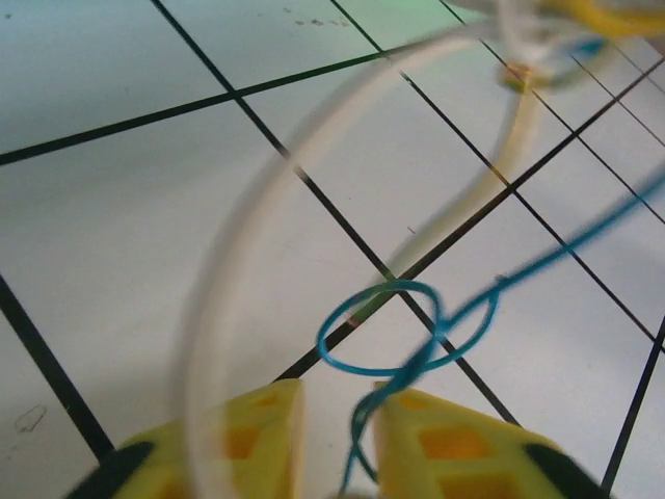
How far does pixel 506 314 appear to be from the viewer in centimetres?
16.5

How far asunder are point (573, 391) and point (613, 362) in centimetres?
3.3

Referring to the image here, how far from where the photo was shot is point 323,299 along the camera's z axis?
136 mm

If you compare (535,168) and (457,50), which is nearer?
(535,168)

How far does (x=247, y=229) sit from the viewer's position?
138mm

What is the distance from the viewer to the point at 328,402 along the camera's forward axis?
120mm

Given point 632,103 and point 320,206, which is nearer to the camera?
point 320,206

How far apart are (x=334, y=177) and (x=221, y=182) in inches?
1.78

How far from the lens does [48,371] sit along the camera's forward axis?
0.098 meters

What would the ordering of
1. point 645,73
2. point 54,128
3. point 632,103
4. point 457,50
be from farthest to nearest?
point 645,73 → point 632,103 → point 457,50 → point 54,128

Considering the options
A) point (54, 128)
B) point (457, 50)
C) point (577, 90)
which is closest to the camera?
point (54, 128)

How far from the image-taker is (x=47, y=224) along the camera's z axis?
0.374 feet

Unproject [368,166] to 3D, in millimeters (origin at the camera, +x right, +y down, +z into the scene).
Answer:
(16, -36, 176)

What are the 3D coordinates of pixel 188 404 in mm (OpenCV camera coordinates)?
(-37, 40, 106)

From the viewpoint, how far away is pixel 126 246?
0.392 ft

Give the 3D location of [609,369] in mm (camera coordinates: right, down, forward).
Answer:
(118, 50, 173)

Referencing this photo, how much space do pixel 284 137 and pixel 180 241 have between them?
63mm

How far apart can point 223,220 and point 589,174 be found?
228 millimetres

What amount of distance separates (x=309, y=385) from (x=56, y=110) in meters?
0.119

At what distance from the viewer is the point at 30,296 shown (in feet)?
0.341

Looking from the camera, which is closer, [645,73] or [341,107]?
[341,107]

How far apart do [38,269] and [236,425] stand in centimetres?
7.5

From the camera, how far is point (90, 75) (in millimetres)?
143
